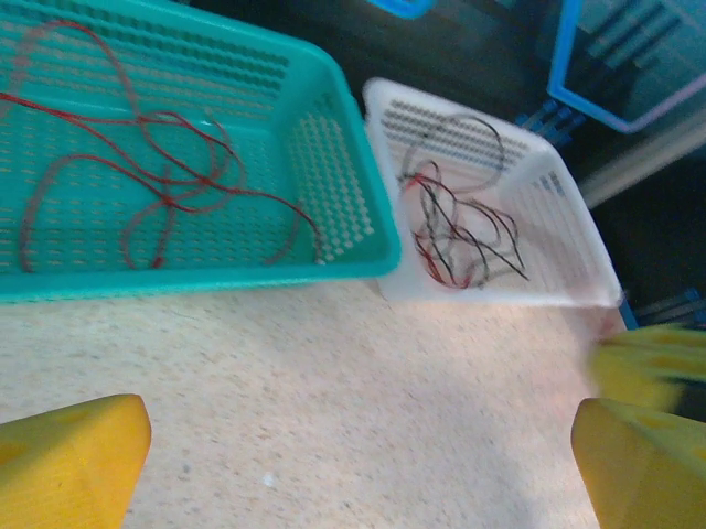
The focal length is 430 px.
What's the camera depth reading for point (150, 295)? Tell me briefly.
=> Seen from the camera, point (150, 295) lies at a depth of 35.0 cm.
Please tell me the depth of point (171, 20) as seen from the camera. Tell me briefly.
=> From the lens, point (171, 20) is about 36.3 cm away.
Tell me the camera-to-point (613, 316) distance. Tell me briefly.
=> The range from the camera to point (613, 316) is 71.3 cm.
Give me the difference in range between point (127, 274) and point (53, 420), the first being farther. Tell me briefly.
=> The difference in camera distance, point (127, 274) minus point (53, 420), is 16.8 cm.
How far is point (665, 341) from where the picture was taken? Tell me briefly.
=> Seen from the camera, point (665, 341) lies at a depth of 18.9 cm.
